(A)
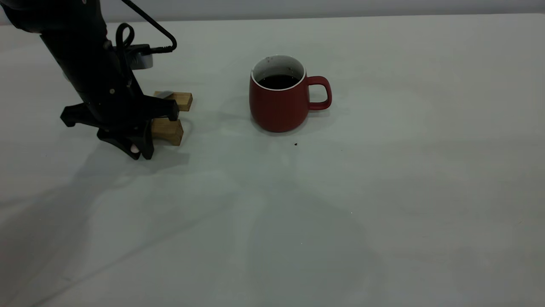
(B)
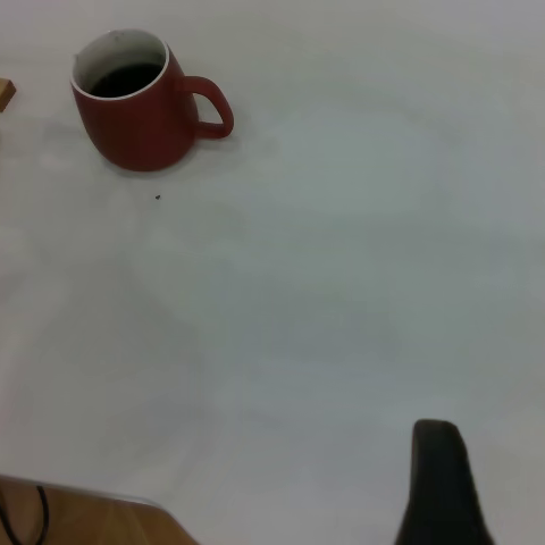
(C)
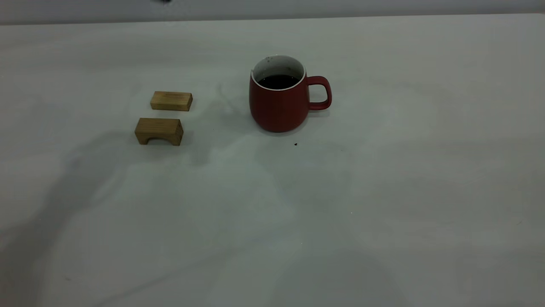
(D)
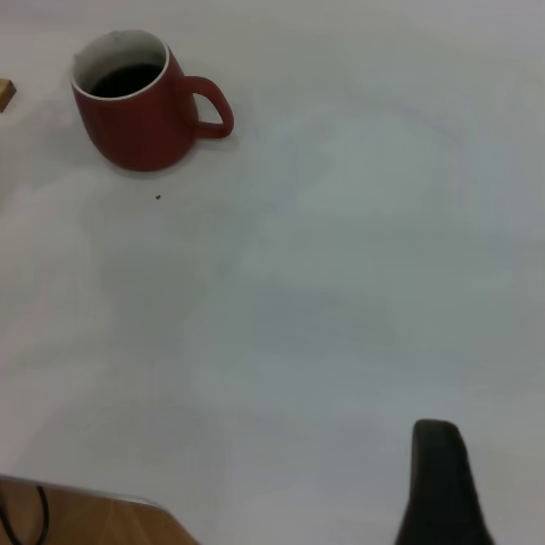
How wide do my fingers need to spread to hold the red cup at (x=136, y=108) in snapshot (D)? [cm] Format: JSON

{"result_cm": 9.3}

